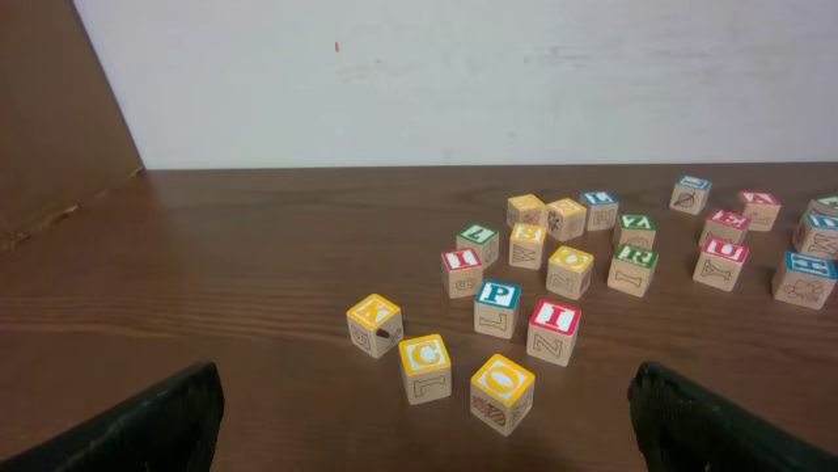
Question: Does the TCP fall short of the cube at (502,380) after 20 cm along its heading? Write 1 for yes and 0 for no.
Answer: 0

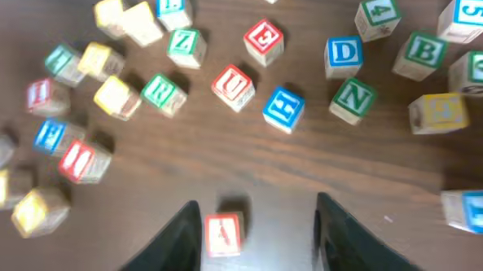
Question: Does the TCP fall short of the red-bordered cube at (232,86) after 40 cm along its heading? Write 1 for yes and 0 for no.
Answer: 0

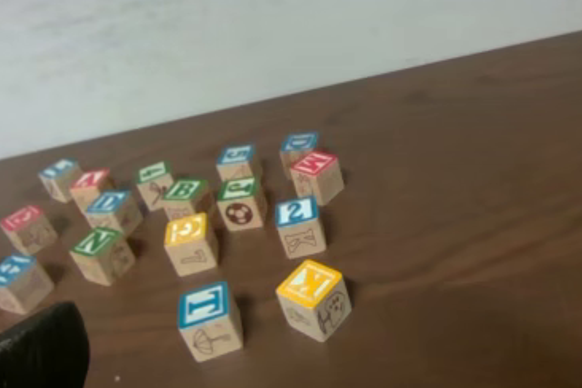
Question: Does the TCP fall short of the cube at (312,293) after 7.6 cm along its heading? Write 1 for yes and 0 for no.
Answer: 1

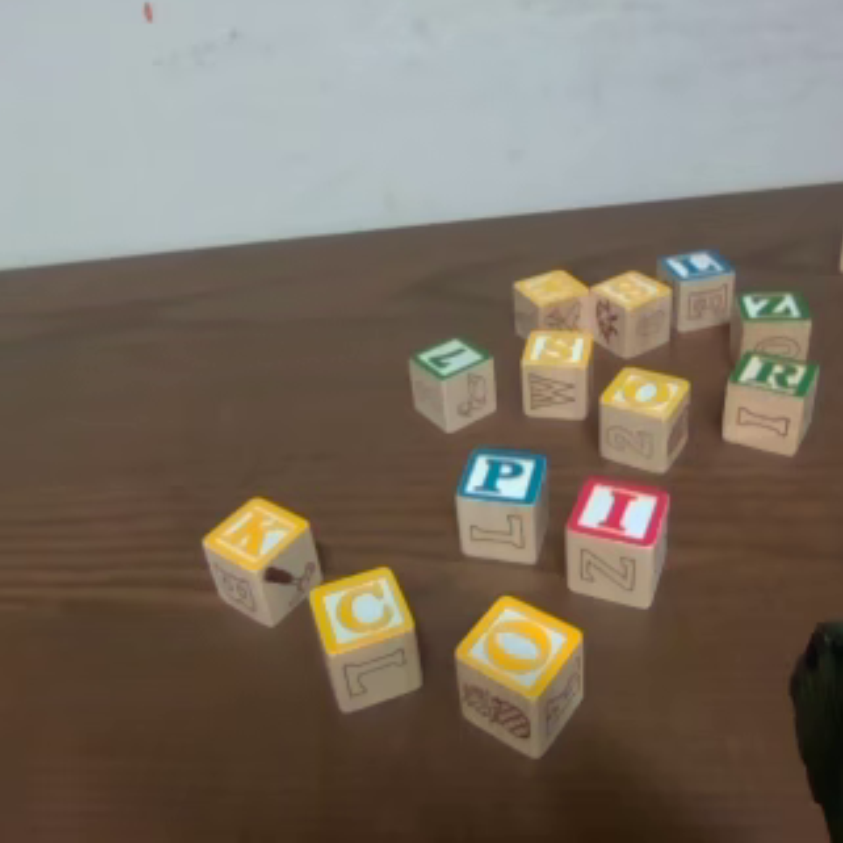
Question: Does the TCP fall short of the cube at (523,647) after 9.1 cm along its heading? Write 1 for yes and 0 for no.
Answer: 1

